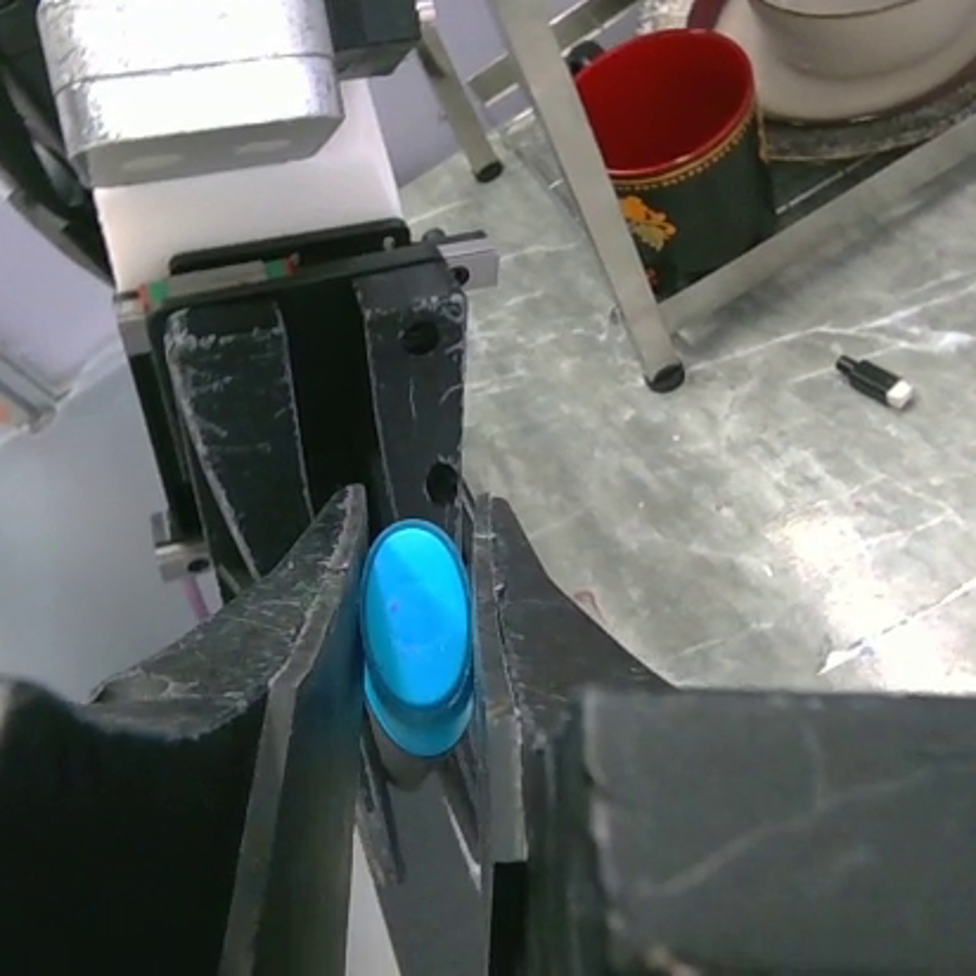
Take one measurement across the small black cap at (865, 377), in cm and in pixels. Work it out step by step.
True span ≈ 4.2 cm
Edges: (837, 363), (913, 401)
Span in pixels = √((913 - 837)² + (401 - 363)²) = 85 px
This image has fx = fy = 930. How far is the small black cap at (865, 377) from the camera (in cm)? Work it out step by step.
Distance = focal length · true span / span in pixels = 930 · 4.2 / 85 = 46.0 cm
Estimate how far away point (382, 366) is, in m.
0.182
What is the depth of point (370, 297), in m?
0.179
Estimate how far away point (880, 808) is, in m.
0.032
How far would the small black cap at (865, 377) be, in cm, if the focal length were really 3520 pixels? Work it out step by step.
Distance = focal length · true span / span in pixels = 3520 · 4.2 / 85 = 173.9 cm
